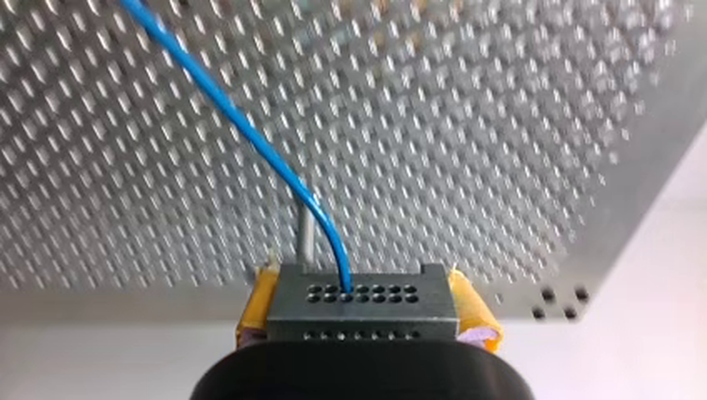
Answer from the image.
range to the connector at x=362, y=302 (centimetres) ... 11.1
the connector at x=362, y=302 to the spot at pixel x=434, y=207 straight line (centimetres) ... 25.5
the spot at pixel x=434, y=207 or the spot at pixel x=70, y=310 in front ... spot at pixel x=434, y=207
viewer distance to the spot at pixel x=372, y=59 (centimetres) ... 27.5
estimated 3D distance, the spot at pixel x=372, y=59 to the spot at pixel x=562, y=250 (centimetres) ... 22.9
